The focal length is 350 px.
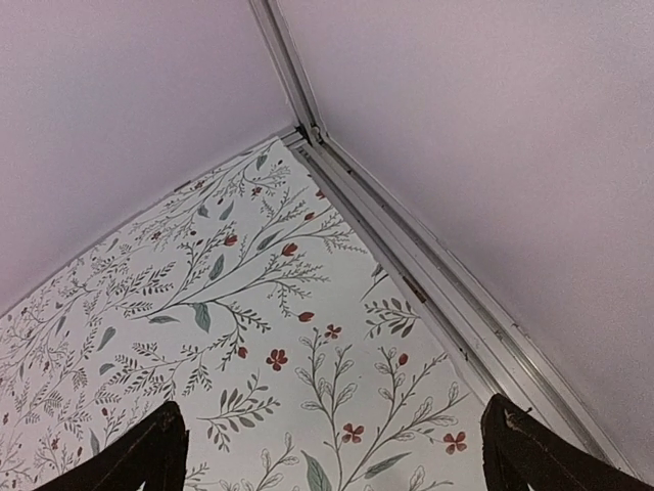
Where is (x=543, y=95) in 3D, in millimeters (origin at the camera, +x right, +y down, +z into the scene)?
(90, -62, 118)

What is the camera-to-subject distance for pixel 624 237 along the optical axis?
10.9 centimetres

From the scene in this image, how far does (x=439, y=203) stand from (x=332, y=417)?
0.581ft

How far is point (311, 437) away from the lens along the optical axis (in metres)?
0.20

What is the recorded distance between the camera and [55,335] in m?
0.34

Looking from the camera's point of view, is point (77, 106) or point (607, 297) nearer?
point (607, 297)

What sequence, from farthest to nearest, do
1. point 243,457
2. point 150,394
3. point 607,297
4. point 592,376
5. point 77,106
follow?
1. point 77,106
2. point 150,394
3. point 243,457
4. point 592,376
5. point 607,297

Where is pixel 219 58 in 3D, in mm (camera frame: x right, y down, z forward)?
(-148, -249, 411)

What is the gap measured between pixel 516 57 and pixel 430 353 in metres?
0.18

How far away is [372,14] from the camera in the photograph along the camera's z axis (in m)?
0.21

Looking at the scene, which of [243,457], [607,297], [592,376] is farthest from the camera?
[243,457]

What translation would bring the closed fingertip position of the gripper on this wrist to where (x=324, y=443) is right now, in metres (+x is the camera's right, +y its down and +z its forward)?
(-0.004, 0.071, 0.099)

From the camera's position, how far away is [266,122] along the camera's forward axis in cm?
49.1

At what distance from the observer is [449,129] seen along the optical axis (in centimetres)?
20.4

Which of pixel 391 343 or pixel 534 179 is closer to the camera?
pixel 534 179

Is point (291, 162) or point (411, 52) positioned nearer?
point (411, 52)

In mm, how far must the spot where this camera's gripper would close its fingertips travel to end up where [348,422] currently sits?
120

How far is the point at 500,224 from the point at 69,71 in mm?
506

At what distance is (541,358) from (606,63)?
0.579 ft

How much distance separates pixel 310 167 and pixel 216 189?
0.12m

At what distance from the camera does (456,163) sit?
21.6 cm

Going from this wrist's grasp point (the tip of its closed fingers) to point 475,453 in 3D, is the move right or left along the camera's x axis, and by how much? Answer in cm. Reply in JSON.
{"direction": "right", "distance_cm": 8.2}

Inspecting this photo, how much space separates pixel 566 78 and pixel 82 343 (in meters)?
0.46

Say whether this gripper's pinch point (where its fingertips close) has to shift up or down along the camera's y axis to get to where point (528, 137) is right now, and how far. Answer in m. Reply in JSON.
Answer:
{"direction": "up", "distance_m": 0.102}

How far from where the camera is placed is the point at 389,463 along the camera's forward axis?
173 mm

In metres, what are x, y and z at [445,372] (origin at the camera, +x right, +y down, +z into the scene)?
(0.073, 0.081, 0.201)

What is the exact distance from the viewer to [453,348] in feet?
0.69
